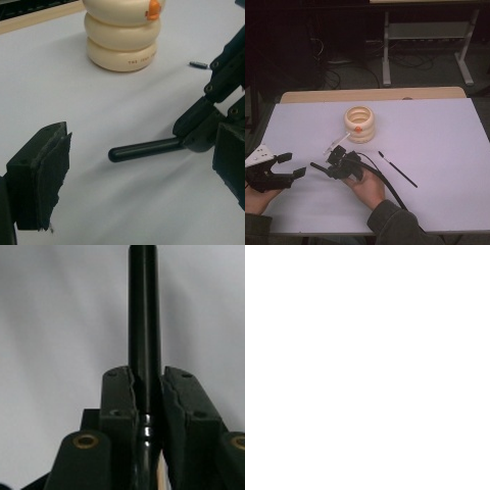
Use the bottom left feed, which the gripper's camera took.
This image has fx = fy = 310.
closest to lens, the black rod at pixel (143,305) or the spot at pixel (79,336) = The black rod at pixel (143,305).
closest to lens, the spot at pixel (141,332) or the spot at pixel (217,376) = The spot at pixel (141,332).
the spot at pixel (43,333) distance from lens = 0.166 m.
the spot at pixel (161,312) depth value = 0.164 m.
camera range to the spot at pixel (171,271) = 0.174 m.
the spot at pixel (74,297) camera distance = 0.174 m.
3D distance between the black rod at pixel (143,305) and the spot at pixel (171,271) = 0.077 m.
